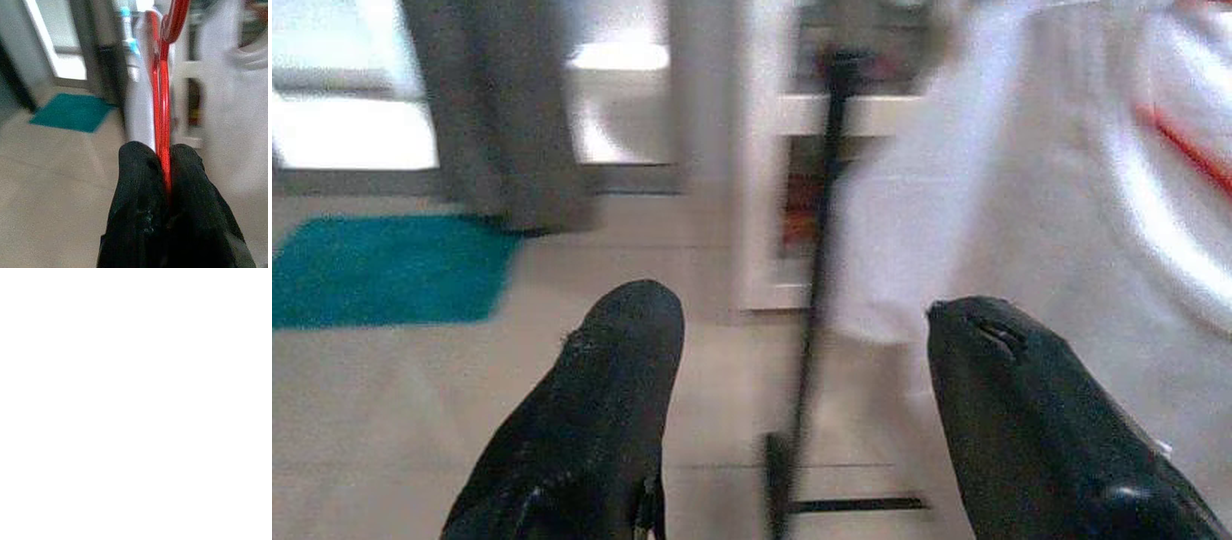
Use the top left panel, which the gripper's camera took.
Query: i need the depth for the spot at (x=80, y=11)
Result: It's roughly 1022 millimeters from the lens.
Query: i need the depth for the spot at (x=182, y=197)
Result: It's roughly 67 millimeters from the lens.
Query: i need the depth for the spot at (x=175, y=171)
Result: It's roughly 76 millimeters from the lens.
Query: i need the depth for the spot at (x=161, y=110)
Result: It's roughly 92 millimeters from the lens.
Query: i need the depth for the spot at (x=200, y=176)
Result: It's roughly 71 millimeters from the lens.
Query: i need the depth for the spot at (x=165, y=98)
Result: It's roughly 92 millimeters from the lens.
